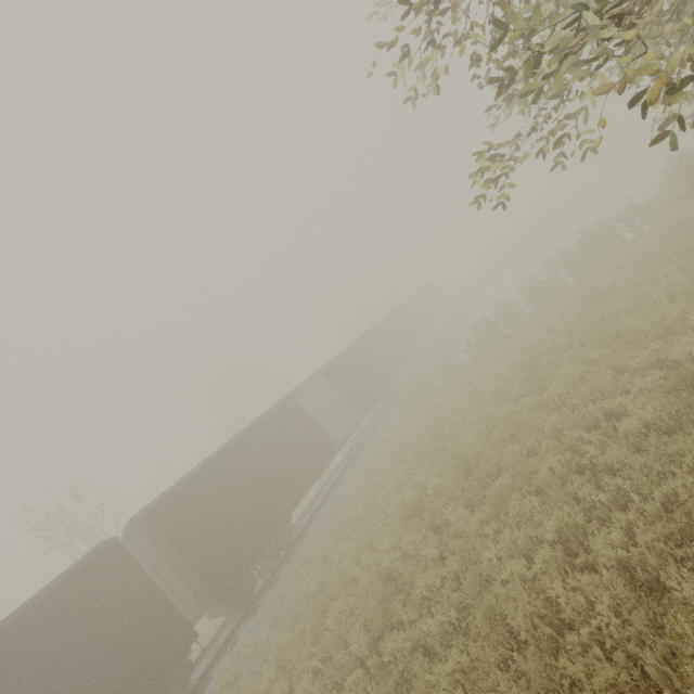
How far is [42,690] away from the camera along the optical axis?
766 cm

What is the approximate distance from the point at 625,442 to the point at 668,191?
13877 millimetres

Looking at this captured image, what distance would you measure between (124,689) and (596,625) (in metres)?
10.6

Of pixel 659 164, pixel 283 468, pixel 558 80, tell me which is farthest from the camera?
pixel 659 164

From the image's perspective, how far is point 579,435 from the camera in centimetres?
711

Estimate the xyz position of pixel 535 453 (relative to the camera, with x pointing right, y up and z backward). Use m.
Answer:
(4.38, -2.49, -8.08)

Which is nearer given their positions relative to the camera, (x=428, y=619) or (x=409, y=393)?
(x=428, y=619)

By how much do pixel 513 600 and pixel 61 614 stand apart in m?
10.4

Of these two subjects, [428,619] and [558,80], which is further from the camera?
[428,619]

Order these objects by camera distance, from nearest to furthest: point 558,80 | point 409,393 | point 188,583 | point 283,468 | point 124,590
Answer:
point 558,80 → point 124,590 → point 188,583 → point 283,468 → point 409,393

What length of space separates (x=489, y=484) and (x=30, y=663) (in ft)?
36.2

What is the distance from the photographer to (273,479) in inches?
552

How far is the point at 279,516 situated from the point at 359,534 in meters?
3.93

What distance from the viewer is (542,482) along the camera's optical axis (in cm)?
647

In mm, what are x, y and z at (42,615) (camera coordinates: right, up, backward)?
(-7266, -6411, -8289)

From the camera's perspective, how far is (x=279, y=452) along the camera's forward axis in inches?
587

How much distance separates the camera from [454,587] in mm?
6398

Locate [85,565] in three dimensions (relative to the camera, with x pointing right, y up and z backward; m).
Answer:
(-6.94, -5.79, -9.20)

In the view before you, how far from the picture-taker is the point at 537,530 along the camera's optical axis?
5.74 m

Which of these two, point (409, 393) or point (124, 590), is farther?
point (409, 393)

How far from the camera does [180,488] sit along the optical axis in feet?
38.4

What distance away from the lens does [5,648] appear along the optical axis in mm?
7688
